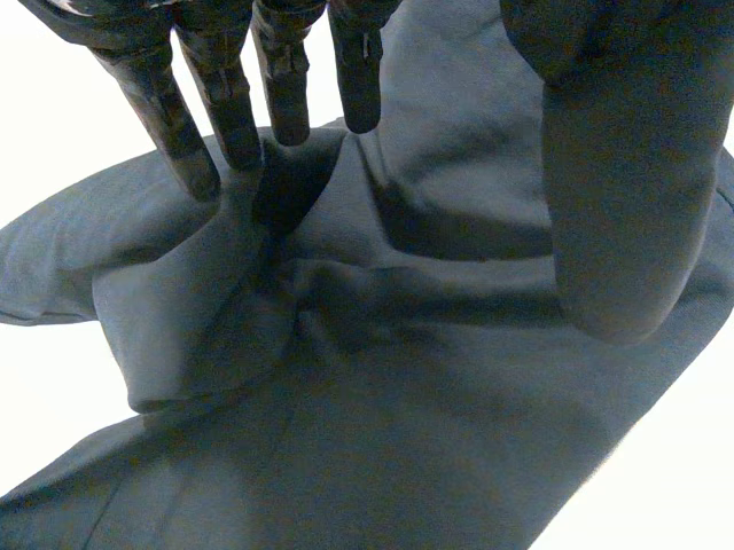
Question: What's the camera depth reading for the surface at x=41, y=87?
Answer: ~601 mm.

Question: Please determine how far apart the surface at x=41, y=87 and the surface at x=36, y=171 are.
Answer: ~113 mm.

Question: What's the distance from my viewpoint to the surface at x=40, y=95?
Answer: ~602 mm.

Question: Is the separation between the surface at x=115, y=92 and the camera under 300 mm?
Answer: No.

Question: Could you tell me how far apart the surface at x=43, y=155 and the surface at x=40, y=95 really are?
Answer: ~79 mm.

